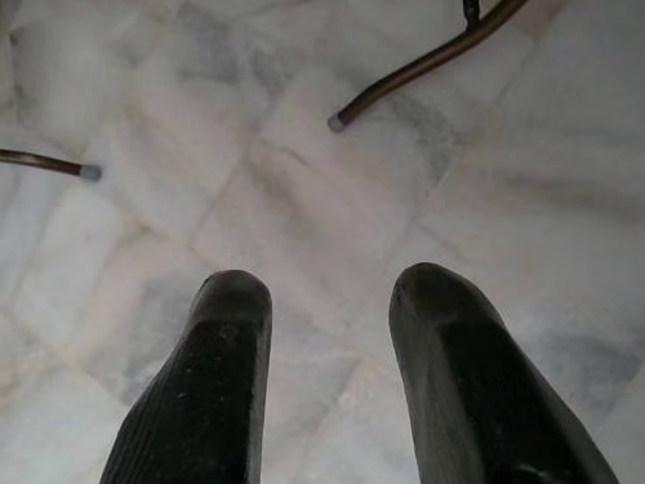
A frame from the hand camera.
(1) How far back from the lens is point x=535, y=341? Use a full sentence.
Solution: From where the picture was taken, point x=535, y=341 is about 0.653 meters away.
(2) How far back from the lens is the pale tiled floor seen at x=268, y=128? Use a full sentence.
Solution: From where the picture was taken, the pale tiled floor seen at x=268, y=128 is about 0.818 meters away.
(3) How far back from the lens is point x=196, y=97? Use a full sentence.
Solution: From where the picture was taken, point x=196, y=97 is about 0.867 meters away.
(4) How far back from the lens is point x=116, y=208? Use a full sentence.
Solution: From where the picture was taken, point x=116, y=208 is about 0.850 meters away.
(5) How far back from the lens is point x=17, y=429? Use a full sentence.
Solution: From where the picture was taken, point x=17, y=429 is about 0.800 meters away.
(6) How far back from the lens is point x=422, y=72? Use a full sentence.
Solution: From where the picture was taken, point x=422, y=72 is about 0.664 meters away.
